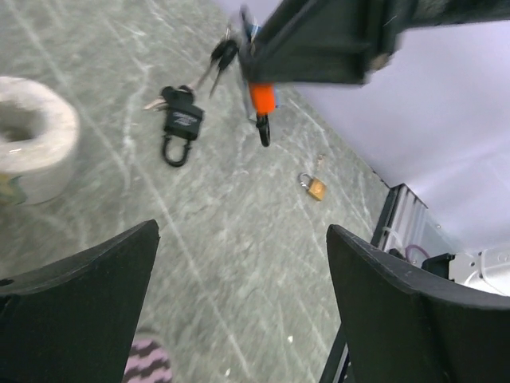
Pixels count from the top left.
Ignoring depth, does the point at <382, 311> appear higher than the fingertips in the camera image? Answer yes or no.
No.

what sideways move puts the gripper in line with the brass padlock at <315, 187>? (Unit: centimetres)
11.7 centimetres to the right.

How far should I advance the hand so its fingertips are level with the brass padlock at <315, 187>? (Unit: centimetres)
29.6 centimetres.

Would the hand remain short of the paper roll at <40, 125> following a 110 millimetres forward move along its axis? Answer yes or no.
Yes.

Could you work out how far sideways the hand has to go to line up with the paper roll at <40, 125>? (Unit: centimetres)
19.7 centimetres to the left.

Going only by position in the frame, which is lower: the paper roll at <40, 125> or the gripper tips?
The gripper tips.

